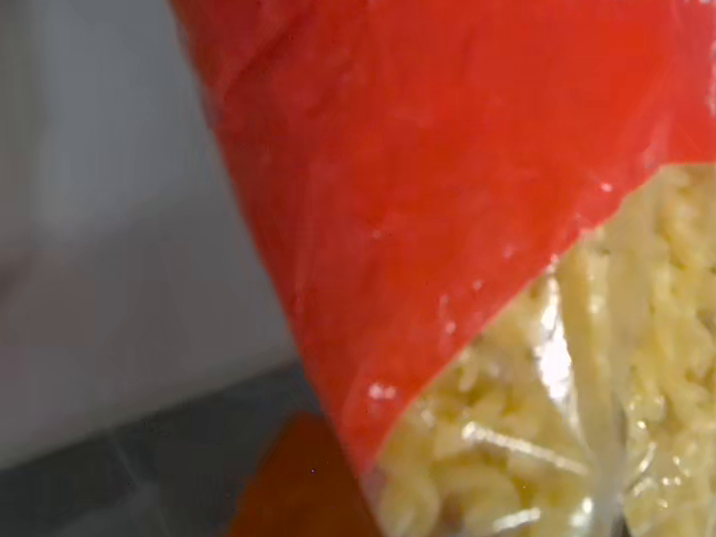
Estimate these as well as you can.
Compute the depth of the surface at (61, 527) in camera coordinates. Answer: Around 240 mm.
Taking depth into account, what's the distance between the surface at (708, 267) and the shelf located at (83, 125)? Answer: ~174 mm
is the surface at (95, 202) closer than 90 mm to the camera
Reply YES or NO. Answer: NO
